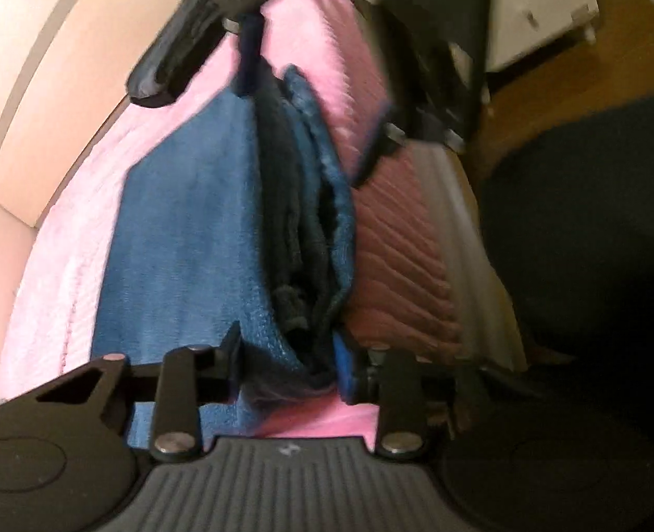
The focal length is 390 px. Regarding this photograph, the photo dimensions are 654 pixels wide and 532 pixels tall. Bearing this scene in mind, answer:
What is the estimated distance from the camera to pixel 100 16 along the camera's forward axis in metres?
0.698

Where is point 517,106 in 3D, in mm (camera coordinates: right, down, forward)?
(441, -353, 750)

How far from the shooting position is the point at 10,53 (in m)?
0.696

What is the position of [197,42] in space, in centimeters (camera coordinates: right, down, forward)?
(-21.3, -37.6, 54.7)

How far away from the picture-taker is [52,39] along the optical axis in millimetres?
707

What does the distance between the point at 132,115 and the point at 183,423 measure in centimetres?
93.6

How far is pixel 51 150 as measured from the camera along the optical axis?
98.6 centimetres

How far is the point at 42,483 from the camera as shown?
0.142ft

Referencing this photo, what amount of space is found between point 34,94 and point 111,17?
0.365m

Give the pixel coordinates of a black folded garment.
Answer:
[285, 226]

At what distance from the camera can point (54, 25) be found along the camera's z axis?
2.228 ft

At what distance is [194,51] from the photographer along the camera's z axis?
549 millimetres

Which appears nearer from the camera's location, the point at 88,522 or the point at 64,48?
the point at 88,522

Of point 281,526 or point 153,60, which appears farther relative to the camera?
point 153,60

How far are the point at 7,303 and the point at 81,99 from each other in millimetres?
805

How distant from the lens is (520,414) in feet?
0.225

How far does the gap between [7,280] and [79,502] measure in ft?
5.095
